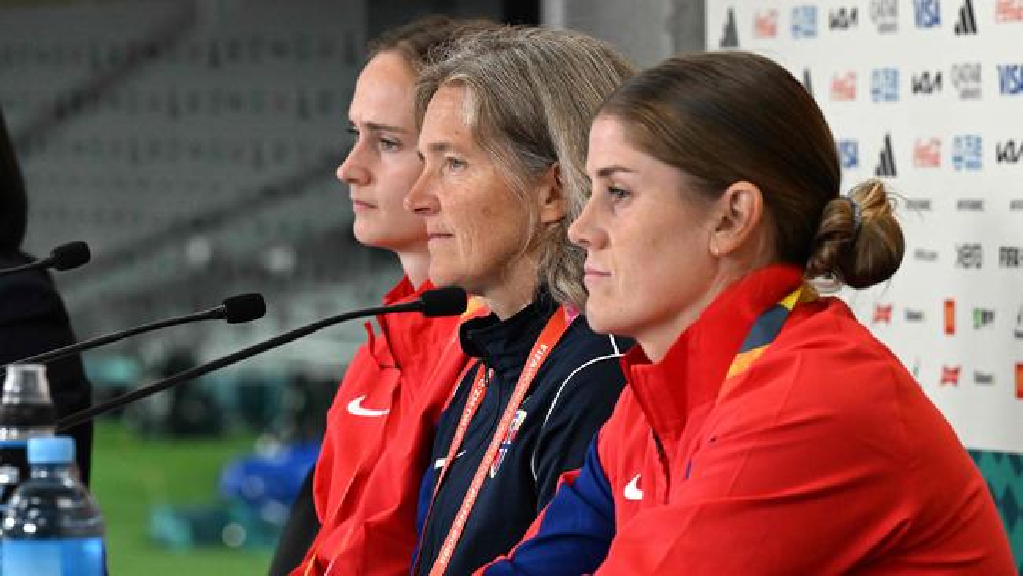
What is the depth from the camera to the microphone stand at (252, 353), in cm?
539.9
